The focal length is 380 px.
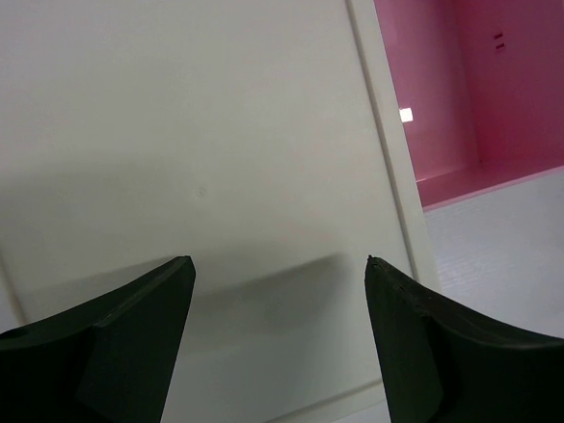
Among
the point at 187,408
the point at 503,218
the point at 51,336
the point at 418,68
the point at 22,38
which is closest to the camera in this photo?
the point at 51,336

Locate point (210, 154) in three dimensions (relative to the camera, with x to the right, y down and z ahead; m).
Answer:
(-0.027, -0.022, 0.145)

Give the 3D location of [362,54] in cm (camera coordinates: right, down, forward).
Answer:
(3.2, -6.3, 15.0)

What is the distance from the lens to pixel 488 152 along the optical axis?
247mm

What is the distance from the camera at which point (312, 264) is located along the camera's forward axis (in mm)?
157

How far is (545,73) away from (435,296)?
6.66 inches

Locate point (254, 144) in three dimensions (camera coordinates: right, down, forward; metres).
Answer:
(-0.011, -0.026, 0.148)

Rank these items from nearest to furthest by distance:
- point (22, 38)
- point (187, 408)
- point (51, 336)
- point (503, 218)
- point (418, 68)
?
point (51, 336) < point (22, 38) < point (187, 408) < point (418, 68) < point (503, 218)

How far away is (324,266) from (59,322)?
0.099 metres

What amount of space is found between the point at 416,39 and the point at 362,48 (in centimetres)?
11.1

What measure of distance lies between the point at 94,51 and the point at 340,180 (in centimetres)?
10.2

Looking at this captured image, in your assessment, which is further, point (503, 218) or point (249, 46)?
point (503, 218)

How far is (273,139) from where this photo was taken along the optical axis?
14.9 centimetres

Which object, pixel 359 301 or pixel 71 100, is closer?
pixel 71 100

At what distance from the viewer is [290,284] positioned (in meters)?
0.156

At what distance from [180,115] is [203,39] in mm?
29

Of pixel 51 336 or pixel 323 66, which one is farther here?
pixel 323 66

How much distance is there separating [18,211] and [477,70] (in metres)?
0.257

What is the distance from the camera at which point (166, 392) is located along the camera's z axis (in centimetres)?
12.3

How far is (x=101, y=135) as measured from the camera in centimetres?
13.8

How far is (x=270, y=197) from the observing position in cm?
15.1

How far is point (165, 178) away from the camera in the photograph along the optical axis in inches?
5.65

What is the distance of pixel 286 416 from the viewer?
0.161 metres
